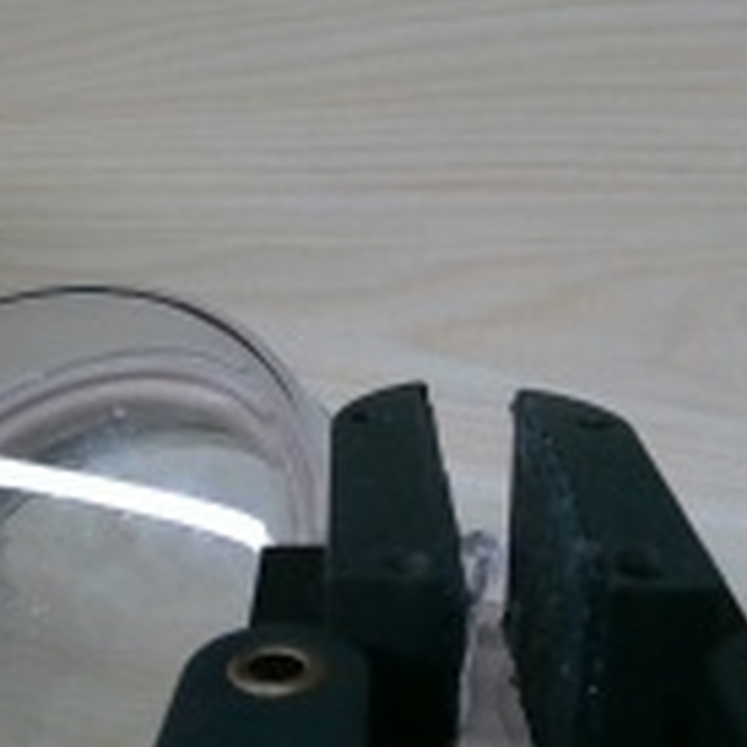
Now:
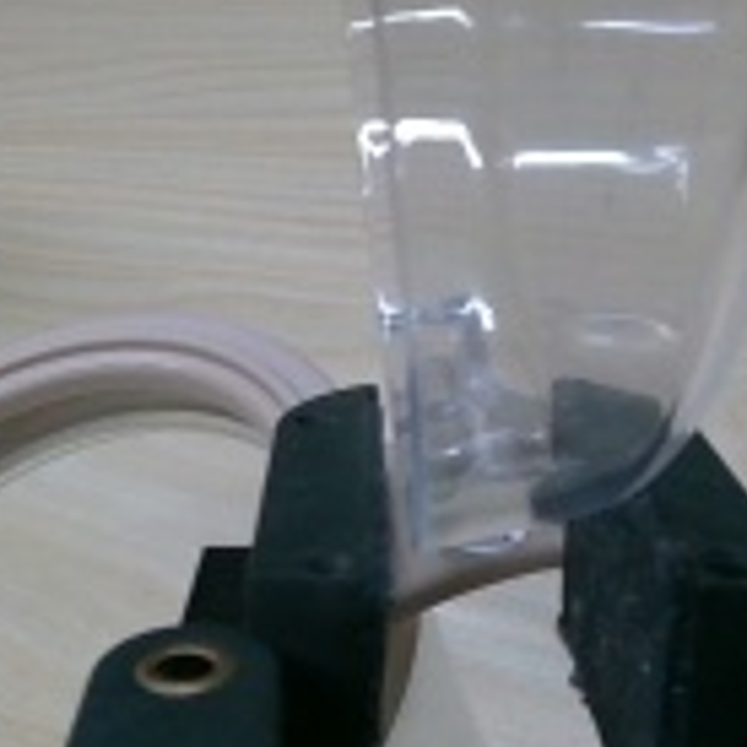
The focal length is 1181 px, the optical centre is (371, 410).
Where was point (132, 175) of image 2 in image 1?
[143, 142]
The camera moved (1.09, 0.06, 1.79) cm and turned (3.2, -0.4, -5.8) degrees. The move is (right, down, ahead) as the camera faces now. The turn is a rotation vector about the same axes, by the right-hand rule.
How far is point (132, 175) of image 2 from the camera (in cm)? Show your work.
Match in image 1: (143, 142)
Lens distortion: small
Without the rotation = (143, 142) rotated by (-3.2, 0.4, 5.8) degrees = (179, 190)
Shift in x = 179 - 132 = 47 px
Pixels from centre = 179 - 371 = -192 px
Depth = (focal length * move right - pixels from centre * move ahead) / shift = (1181 * 1.09 - (-192) * 1.79) / 47 = (1287.29 - (-343.68)) / 47 = 1630.97 / 47 = 34.7 cm
